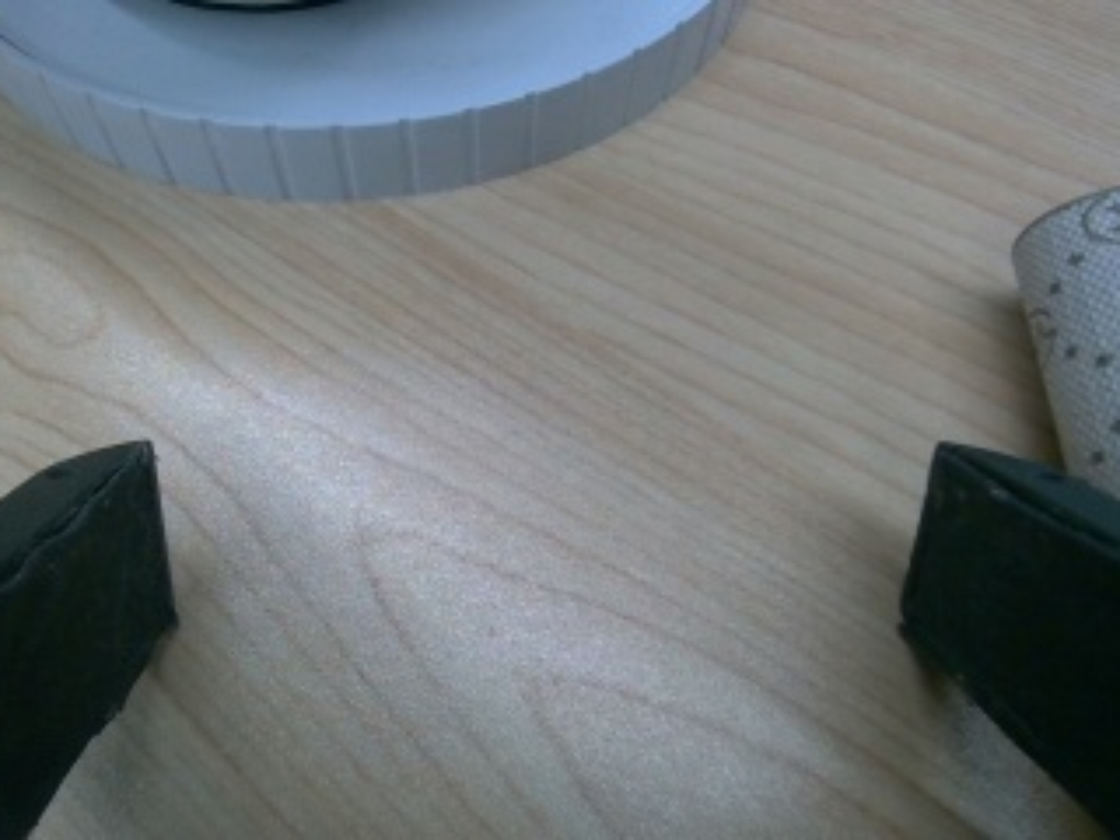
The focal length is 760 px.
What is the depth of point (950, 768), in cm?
8.6
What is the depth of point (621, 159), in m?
0.13
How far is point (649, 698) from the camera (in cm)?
9.0
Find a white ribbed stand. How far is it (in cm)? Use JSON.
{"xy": [358, 96], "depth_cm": 11.8}
